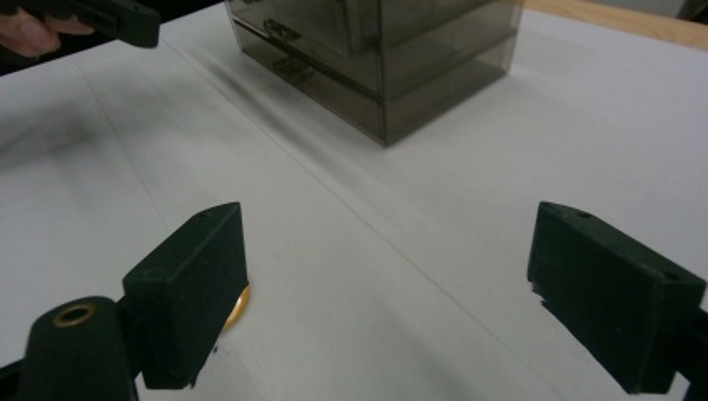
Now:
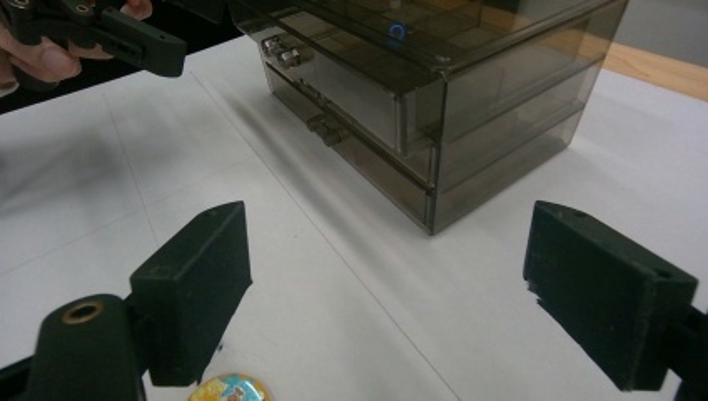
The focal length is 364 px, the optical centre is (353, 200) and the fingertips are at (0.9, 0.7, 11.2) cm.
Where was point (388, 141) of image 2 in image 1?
[335, 47]
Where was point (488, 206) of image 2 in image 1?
[438, 123]
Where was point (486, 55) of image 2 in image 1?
out of view
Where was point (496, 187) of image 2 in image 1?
[444, 106]
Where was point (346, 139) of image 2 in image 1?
[310, 77]
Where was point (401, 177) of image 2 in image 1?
[355, 97]
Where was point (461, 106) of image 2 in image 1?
[398, 19]
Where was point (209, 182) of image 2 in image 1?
[192, 143]
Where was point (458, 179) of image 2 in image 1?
[404, 89]
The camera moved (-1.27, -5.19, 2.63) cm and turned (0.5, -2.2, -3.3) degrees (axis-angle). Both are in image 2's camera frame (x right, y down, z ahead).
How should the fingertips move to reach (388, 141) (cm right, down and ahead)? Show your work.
Match in image 1: (335, 47)
Lens distortion: small
Without the rotation = (335, 47) rotated by (-0.5, 2.2, 3.3) degrees = (358, 50)
Shift in y = 50 - 141 = -91 px
Pixels from centre = 50 - 200 = -150 px
Depth = (focal length * move down - pixels from centre * move ahead) / shift = (364 * (-5.19) - (-150) * 2.63) / (-91) = (-1889.16 - (-394.5)) / (-91) = -1494.66 / (-91) = 16.4 cm
Right of the camera = (x - centre x) * depth / focal length = (388 - 353) * 16.4 / 364 = 1.6 cm
Down from the camera = (y - centre y) * depth / focal length = (141 - 200) * 16.4 / 364 = -2.7 cm
Offset = (right, down, depth) - fingertips = (1.6, -2.7, 16.4) - (0.9, 0.7, 11.2) = (0.7, -3.4, 5.2) cm
Is that point where the fingertips would close? no
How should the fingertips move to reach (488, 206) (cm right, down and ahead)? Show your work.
Match in image 1: (438, 123)
Lens distortion: small
Without the rotation = (438, 123) rotated by (-0.5, 2.2, 3.3) degrees = (457, 131)
Shift in y = 131 - 206 = -75 px
Pixels from centre = 131 - 200 = -69 px
Depth = (focal length * move down - pixels from centre * move ahead) / shift = (364 * (-5.19) - (-69) * 2.63) / (-75) = (-1889.16 - (-181.47)) / (-75) = -1707.69 / (-75) = 22.8 cm
Right of the camera = (x - centre x) * depth / focal length = (488 - 353) * 22.8 / 364 = 8.5 cm
Down from the camera = (y - centre y) * depth / focal length = (206 - 200) * 22.8 / 364 = 0.4 cm
Offset = (right, down, depth) - fingertips = (8.5, 0.4, 22.8) - (0.9, 0.7, 11.2) = (7.6, -0.3, 11.6) cm
Is that point where the fingertips would close? no
